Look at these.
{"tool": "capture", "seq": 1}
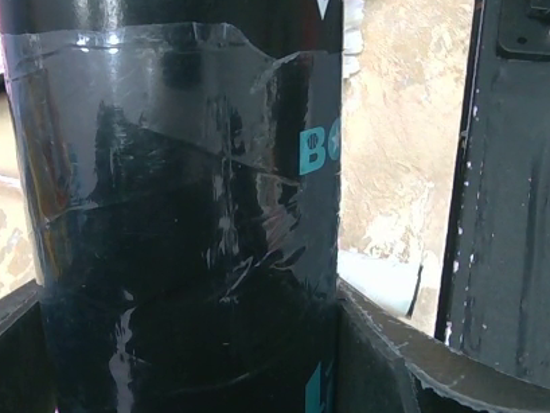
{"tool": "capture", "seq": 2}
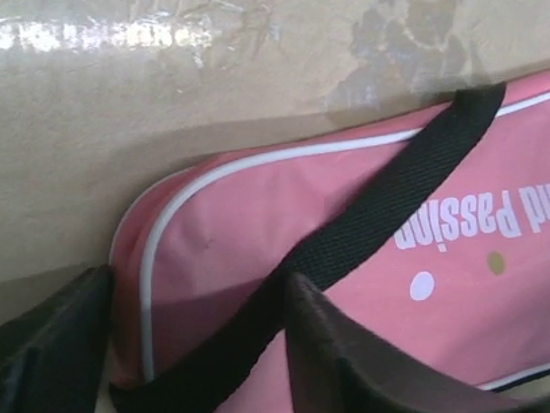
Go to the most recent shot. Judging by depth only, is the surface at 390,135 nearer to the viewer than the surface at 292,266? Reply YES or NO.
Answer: NO.
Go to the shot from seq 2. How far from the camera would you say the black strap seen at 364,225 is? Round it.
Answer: Roughly 6 inches.
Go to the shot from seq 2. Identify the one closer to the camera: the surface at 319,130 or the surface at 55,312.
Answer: It's the surface at 55,312.
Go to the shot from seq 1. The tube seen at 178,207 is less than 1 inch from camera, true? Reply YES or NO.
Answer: NO.
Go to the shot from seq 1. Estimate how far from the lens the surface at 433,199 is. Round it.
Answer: About 14 inches from the camera.
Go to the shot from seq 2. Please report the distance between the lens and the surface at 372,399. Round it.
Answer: Roughly 3 inches from the viewpoint.
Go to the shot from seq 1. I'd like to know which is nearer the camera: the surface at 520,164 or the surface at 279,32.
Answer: The surface at 279,32 is nearer.
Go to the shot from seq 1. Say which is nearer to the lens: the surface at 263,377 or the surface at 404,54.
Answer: The surface at 263,377 is nearer.
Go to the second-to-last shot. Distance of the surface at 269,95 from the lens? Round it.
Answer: Looks like 3 inches.
